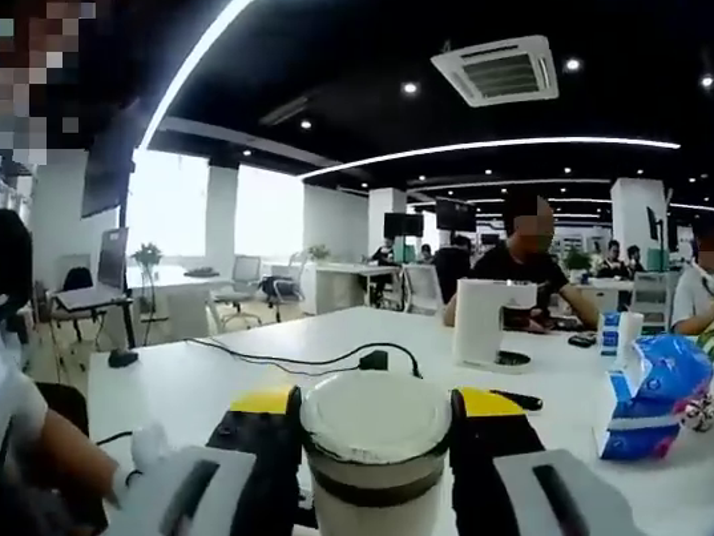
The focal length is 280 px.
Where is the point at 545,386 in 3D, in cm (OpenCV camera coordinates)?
(40.4, 26.0, 46.7)

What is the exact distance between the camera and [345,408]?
9.5cm

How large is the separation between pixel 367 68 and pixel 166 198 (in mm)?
3735

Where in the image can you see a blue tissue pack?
[650, 393]

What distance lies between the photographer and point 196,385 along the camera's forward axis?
0.479 metres

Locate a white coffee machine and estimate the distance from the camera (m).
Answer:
(480,322), 0.624 m

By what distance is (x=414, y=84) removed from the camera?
2.686m

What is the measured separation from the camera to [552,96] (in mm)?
1843

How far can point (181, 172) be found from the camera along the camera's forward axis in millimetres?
4009

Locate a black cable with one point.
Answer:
[291, 358]

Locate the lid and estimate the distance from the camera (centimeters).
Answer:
(375, 419), 8.9 centimeters

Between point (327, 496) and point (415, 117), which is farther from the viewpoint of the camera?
point (415, 117)

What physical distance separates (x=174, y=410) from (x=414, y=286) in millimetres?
2444

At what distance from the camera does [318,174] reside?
19.035 feet

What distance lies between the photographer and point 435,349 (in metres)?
0.776

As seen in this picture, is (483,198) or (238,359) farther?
(483,198)

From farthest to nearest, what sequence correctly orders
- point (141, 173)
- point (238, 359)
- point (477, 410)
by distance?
1. point (141, 173)
2. point (238, 359)
3. point (477, 410)

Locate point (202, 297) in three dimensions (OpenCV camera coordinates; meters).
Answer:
(-1.586, 0.302, 2.562)

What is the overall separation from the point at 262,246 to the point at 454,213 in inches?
145.61

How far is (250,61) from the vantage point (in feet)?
7.402

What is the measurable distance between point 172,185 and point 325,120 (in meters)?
2.809
